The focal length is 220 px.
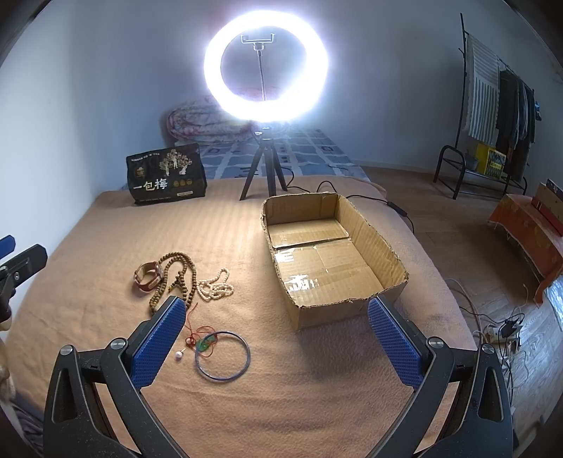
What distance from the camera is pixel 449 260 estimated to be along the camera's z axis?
2.618 ft

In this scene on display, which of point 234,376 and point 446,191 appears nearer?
point 234,376

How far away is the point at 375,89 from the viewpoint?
1.348 m

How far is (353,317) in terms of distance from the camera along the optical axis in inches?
11.04

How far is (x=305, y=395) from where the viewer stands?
0.196m

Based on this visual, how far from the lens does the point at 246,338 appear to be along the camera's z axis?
0.850 feet

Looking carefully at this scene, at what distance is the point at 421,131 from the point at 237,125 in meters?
1.634

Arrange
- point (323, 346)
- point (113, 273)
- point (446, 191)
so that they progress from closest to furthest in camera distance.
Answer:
point (323, 346)
point (113, 273)
point (446, 191)

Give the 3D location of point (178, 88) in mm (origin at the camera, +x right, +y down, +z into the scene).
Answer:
(-668, -992, 1116)

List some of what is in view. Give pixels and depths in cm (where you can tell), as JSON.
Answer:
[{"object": "cardboard box", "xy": [384, 254], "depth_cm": 31.4}, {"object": "bangle", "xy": [222, 356]}]

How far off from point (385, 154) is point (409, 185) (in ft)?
1.321

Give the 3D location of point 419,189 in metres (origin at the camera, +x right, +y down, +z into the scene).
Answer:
(1.137, -0.360, 1.433)

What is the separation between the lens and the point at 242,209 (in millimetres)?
526

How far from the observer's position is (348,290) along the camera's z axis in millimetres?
310

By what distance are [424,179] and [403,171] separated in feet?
0.721

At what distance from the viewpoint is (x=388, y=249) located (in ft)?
1.002

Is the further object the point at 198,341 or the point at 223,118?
the point at 223,118

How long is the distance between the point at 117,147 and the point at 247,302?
88.5 cm
